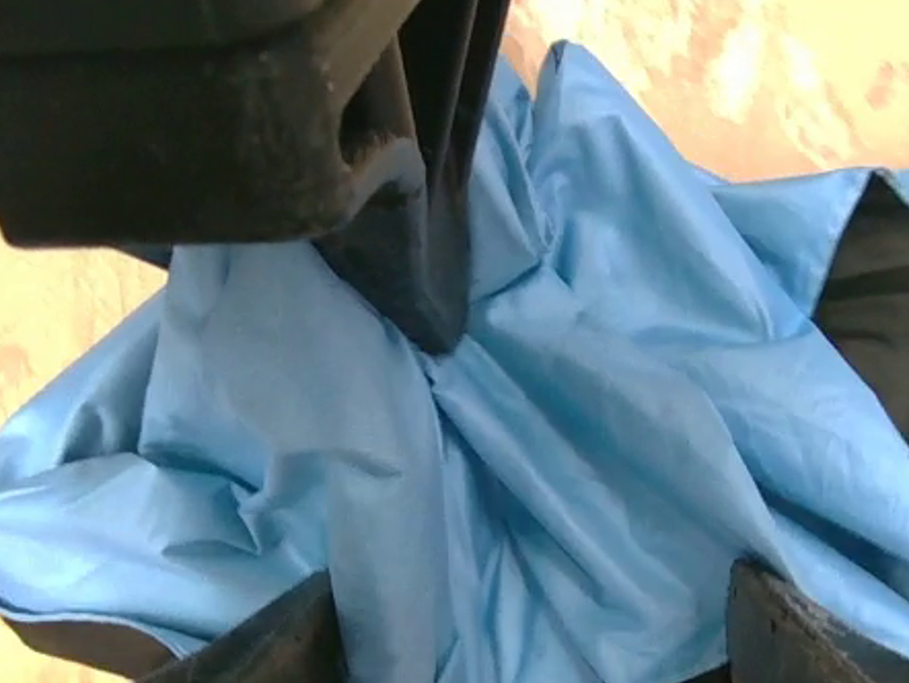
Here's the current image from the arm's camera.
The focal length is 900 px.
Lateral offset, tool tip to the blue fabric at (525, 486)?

0.4cm to the left

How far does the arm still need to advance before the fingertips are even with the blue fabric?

1.5cm

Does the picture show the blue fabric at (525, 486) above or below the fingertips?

above

